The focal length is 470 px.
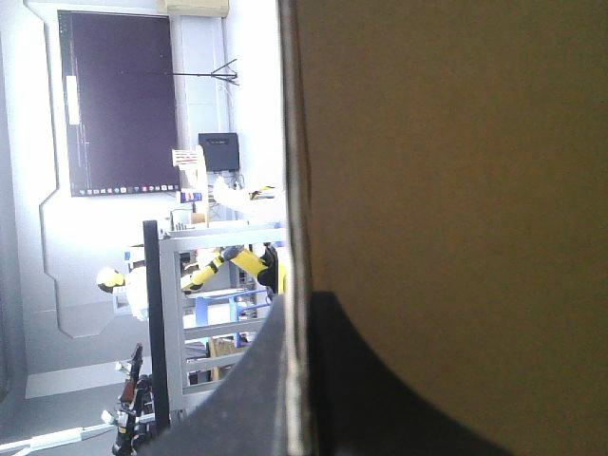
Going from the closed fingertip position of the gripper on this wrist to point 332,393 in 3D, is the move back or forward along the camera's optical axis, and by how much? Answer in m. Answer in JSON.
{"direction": "back", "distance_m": 0.046}

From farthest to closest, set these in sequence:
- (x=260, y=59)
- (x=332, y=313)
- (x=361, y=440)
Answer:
(x=260, y=59)
(x=332, y=313)
(x=361, y=440)

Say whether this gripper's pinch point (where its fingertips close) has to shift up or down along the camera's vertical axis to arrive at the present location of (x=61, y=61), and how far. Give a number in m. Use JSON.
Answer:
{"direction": "up", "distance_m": 1.356}

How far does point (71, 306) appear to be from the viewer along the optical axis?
441.5 centimetres

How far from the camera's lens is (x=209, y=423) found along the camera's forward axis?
6.6 cm

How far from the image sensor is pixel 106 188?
4.471m

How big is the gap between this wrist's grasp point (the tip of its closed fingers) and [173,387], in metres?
1.863

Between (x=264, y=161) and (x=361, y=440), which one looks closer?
(x=361, y=440)

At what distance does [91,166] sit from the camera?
4.433 metres

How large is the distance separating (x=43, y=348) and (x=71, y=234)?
107.9 cm

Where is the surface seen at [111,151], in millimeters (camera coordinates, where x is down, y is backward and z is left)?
(-507, -4492, 1792)

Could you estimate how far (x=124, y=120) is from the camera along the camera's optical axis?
14.899ft

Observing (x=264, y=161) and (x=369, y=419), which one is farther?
(x=264, y=161)

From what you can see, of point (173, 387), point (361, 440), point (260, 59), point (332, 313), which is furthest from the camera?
point (260, 59)

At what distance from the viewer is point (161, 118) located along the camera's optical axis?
4.673 m

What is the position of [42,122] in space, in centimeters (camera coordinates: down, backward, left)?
(-75.8, -434.8, 236.2)

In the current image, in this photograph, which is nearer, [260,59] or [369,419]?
[369,419]

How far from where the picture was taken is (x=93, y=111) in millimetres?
4445

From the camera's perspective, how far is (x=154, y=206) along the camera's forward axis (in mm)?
4644

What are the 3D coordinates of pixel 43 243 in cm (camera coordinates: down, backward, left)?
(35.7, -434.2, 235.1)

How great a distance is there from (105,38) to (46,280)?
2.340 metres

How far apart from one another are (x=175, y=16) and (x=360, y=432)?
5270 mm

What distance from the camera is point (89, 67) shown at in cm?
444.4

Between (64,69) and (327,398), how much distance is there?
499.3 centimetres

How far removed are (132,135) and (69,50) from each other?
0.928 meters

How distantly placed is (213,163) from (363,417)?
4986 mm

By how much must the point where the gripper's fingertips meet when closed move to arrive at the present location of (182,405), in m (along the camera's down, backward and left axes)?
(0.738, -1.694, 0.451)
